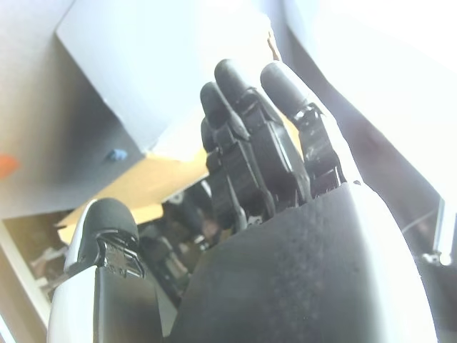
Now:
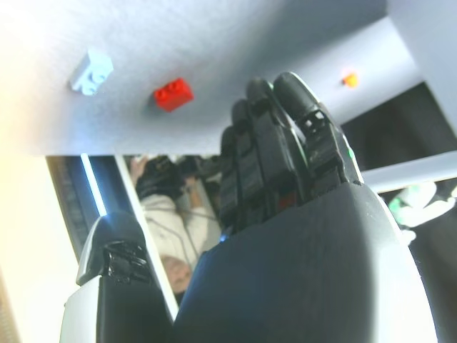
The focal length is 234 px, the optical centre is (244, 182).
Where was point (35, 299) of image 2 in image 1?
out of view
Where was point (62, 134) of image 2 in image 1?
out of view
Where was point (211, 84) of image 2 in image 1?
[36, 154]
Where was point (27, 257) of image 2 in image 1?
out of view
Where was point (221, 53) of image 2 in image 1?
[30, 134]
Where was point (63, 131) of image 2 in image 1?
out of view
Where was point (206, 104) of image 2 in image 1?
[42, 168]
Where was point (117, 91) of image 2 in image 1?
out of view
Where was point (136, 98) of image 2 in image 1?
out of view
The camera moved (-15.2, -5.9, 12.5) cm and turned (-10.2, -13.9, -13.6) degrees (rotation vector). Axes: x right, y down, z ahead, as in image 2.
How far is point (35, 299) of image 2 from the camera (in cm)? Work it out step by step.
Same point in image 1: out of view, so can't triangulate
Depth by eye ~ 36.8 cm
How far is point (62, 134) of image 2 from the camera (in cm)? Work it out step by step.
Same point in image 1: out of view, so can't triangulate
Depth by eye ~ 22.8 cm
